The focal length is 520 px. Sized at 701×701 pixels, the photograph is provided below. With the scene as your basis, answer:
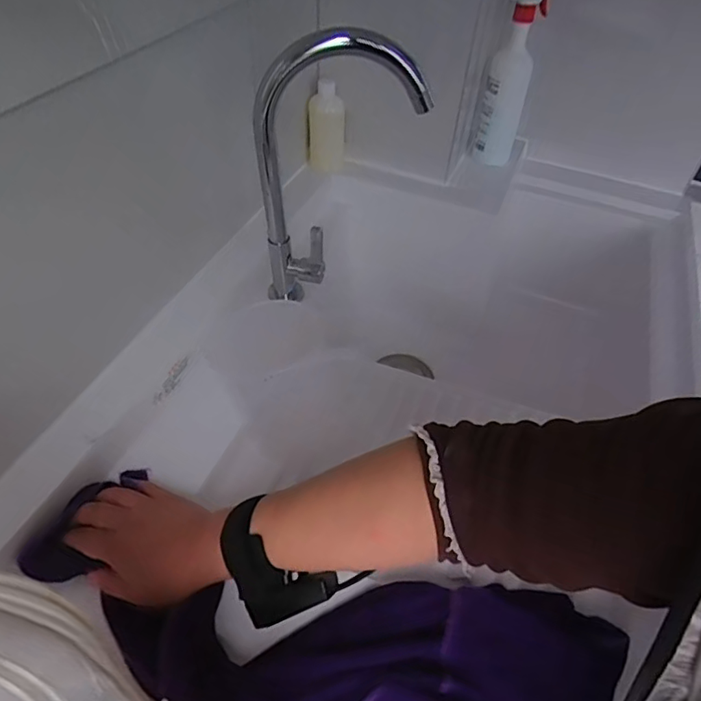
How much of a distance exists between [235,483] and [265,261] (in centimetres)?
30.9

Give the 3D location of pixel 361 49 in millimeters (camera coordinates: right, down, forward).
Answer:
(11, -296, 512)

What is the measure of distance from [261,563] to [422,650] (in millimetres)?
145

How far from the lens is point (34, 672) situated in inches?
9.42

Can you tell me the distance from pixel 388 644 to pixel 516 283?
0.80m

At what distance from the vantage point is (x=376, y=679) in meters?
0.39

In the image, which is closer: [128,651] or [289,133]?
[128,651]

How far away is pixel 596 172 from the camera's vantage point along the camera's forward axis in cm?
105.0

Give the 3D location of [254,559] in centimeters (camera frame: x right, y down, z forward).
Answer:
(-7.2, 15.5, 38.8)

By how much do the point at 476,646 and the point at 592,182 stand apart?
3.023ft

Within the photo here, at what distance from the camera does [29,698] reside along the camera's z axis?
235mm

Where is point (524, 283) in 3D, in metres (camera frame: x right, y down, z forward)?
(0.355, -0.137, 1.052)

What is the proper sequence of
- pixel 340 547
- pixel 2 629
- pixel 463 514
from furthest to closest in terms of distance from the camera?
1. pixel 340 547
2. pixel 463 514
3. pixel 2 629

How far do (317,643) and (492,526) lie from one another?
0.682 feet

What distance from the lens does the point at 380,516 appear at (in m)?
0.33

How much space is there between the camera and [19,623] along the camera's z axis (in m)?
0.25

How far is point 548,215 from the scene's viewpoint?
965 millimetres

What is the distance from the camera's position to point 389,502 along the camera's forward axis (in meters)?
0.33

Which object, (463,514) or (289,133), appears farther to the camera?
(289,133)

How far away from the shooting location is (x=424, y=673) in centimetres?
39.3

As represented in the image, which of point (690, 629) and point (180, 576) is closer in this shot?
point (690, 629)

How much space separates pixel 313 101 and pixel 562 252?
544 millimetres

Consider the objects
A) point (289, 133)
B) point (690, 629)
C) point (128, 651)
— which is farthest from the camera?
point (289, 133)
